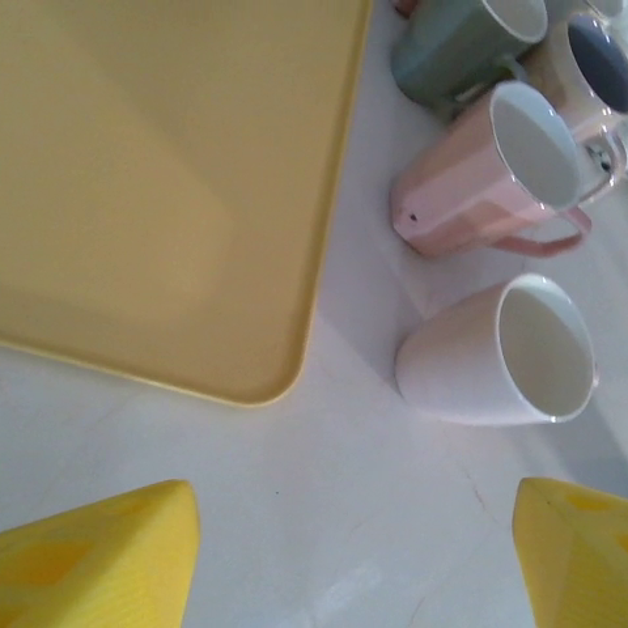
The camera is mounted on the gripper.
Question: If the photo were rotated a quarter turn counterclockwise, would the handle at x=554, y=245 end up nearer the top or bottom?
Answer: top

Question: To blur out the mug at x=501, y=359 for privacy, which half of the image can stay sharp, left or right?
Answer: left

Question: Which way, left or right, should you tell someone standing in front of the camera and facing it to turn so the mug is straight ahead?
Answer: left

